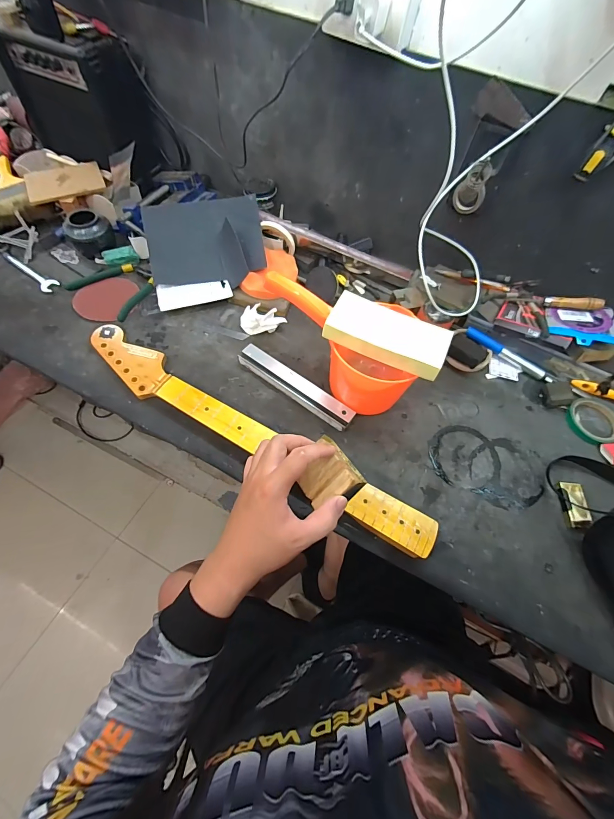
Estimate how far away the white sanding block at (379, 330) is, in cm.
48.2
